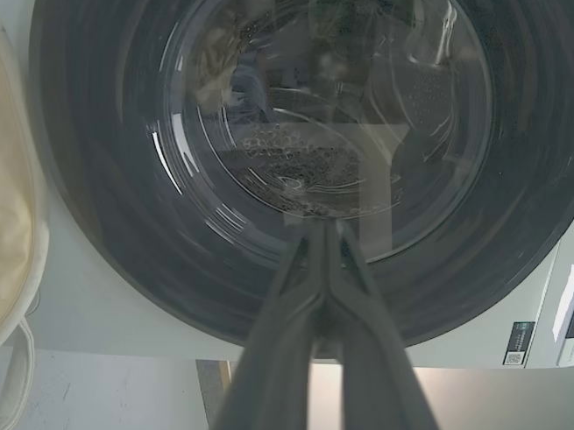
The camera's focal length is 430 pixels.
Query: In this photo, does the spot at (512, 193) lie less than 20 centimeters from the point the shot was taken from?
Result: No.
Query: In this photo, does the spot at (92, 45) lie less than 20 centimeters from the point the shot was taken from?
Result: No.
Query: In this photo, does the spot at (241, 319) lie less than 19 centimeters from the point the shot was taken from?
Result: No.
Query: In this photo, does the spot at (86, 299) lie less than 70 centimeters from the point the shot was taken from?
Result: Yes.
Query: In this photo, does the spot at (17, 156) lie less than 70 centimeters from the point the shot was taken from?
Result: Yes.
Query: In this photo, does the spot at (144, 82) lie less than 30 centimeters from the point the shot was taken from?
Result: No.
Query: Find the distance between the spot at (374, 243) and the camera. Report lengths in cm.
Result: 45.4 centimeters.
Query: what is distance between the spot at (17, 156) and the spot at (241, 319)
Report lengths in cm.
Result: 26.6 centimeters.
